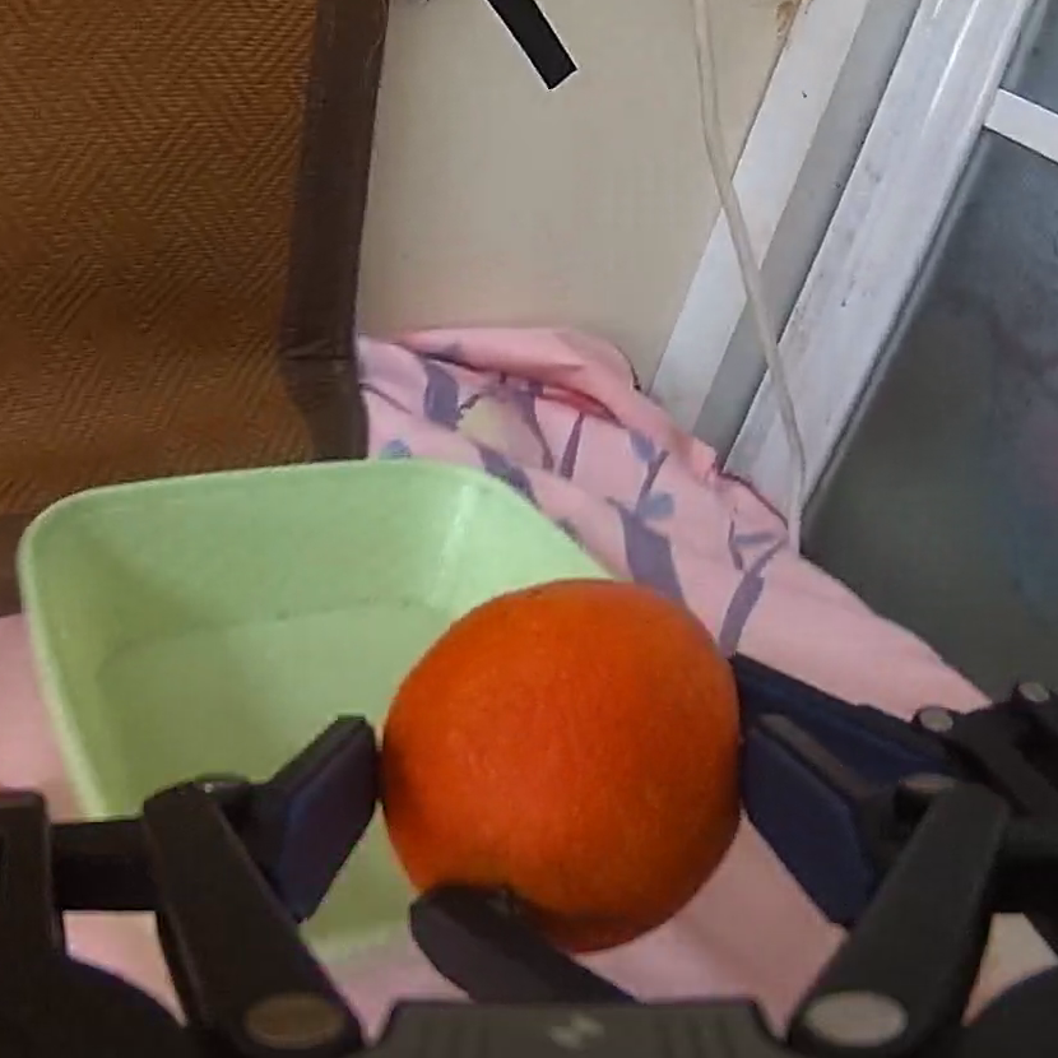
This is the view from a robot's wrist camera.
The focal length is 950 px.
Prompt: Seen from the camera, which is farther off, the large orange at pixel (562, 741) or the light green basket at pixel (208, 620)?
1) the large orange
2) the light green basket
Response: 2

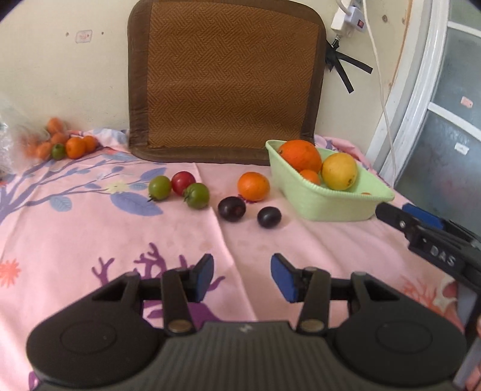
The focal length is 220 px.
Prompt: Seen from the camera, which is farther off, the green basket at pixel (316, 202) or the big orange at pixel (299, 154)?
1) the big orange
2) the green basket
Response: 1

